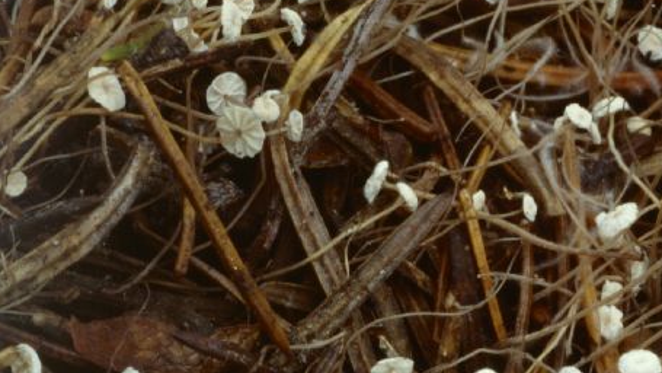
1. Estimate how far from the lens the spot at 383,95 is. Round it.
Depth: 16cm.
2. Estimate how far from the lens the brown stick near 202,209 is. Round it.
Depth: 14cm.
3. Estimate how far from the lens the spot at 333,337 is. Round it.
Depth: 14cm.
4. Estimate how far from the lens the spot at 620,158 is. Round it.
Depth: 16cm.
5. Estimate how far from the lens the dead leaf near 152,346 is. Round it.
Depth: 14cm.
6. Estimate how far from the lens the spot at 604,187 is. Round it.
Depth: 16cm.
